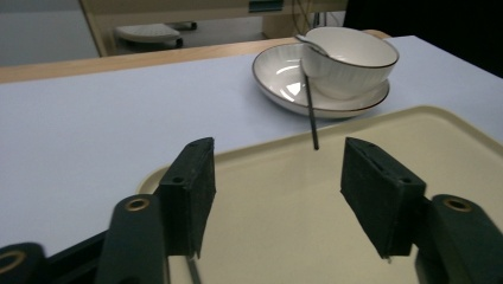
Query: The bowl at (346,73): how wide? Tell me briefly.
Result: Close to 10.0 cm.
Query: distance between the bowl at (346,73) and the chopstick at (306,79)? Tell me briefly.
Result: 5.5 cm or so.
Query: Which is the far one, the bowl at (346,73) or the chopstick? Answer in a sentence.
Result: It's the chopstick.
